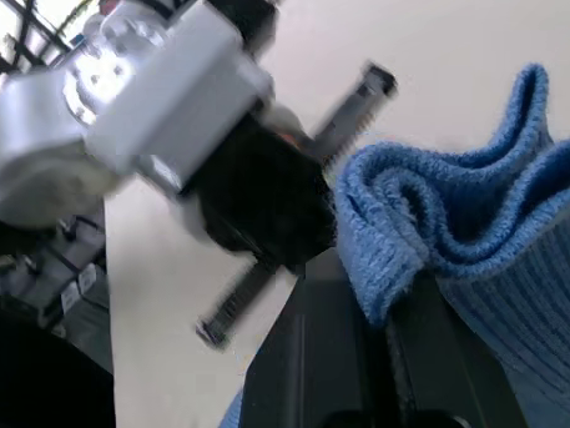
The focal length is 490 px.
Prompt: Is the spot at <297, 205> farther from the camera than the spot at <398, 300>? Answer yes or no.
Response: yes

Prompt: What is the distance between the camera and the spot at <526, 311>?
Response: 88 mm

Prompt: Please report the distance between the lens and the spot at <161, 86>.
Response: 129 mm

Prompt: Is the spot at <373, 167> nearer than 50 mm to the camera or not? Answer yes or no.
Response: no

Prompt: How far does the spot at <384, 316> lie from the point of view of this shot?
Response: 68 mm

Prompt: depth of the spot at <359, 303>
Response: 71 mm

